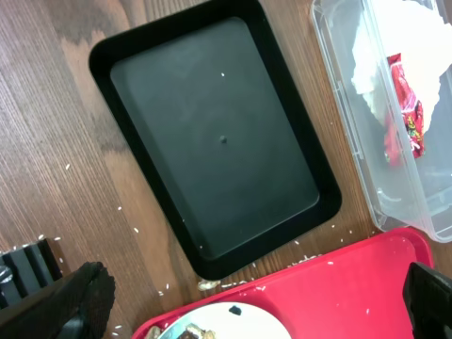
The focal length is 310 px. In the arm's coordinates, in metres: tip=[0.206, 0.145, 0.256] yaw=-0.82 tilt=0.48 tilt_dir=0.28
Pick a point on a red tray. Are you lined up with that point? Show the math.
Red tray: pixel (331, 297)
Going straight down, the gripper lands at: (204, 191)
Error right in the image ≈ 0.165 m
Error up in the image ≈ -0.143 m
Image right, in the arm's axes = (cos(yaw), sin(yaw)) = (cos(-0.82), sin(-0.82)) = (0.682, -0.731)
Image up, in the arm's axes = (-sin(yaw), cos(yaw)) = (0.731, 0.682)
Move = error right × image right + error up × image up = 0.165 × (0.682, -0.731) + (-0.143) × (0.731, 0.682) = (0.008, -0.218) m
New position = tip + move = (0.206, 0.145) + (0.008, -0.218) = (0.214, -0.073) m
Length of the move = √(0.008² + (-0.218)²) = 0.218 m
Lined up (within 0.02 m)? 0.218 ≥ 0.02, so no
